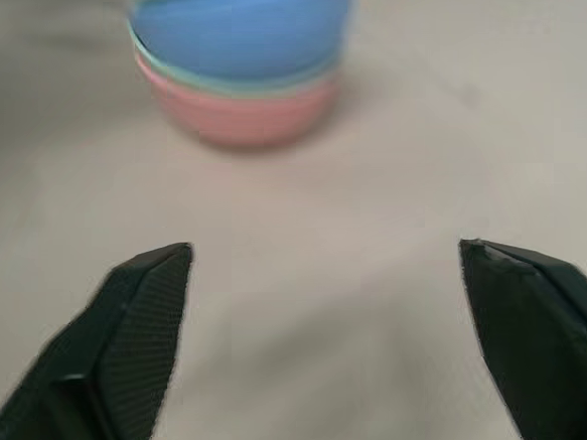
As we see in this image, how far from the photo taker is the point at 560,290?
0.068 m

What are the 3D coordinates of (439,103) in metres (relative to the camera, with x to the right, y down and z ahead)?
(0.124, -0.100, 0.336)

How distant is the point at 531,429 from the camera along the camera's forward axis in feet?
0.231

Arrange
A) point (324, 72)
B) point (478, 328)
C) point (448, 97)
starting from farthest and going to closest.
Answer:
point (448, 97) > point (324, 72) > point (478, 328)

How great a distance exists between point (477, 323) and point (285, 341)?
101mm

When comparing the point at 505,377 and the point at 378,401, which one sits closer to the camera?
the point at 505,377

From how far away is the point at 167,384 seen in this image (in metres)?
0.081

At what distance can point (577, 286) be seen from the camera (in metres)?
0.068

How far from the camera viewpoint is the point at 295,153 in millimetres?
277

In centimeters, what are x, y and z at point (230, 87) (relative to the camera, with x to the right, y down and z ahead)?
(-3.7, -7.7, 22.6)

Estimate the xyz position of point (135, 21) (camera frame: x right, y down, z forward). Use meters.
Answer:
(-0.095, -0.119, 0.231)

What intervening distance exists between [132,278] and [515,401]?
0.246ft

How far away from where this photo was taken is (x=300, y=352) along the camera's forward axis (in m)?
0.173

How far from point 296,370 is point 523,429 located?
105 mm

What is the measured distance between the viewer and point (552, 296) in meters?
0.067

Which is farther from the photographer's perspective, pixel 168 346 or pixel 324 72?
pixel 324 72

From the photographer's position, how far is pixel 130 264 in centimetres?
8.0

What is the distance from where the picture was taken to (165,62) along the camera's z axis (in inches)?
9.05

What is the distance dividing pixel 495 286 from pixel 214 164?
8.33 inches

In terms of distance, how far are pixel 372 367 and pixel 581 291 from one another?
117 millimetres

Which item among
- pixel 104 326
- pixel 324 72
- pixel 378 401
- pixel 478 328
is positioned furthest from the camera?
pixel 324 72
